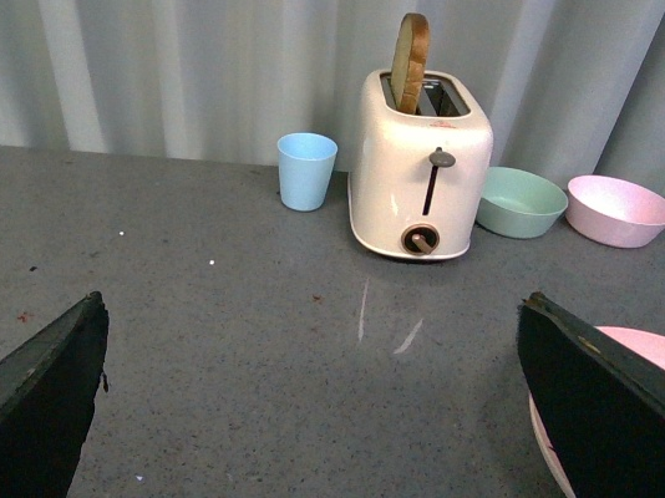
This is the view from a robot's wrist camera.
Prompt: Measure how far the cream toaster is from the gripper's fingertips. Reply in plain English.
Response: About 42.0 centimeters.

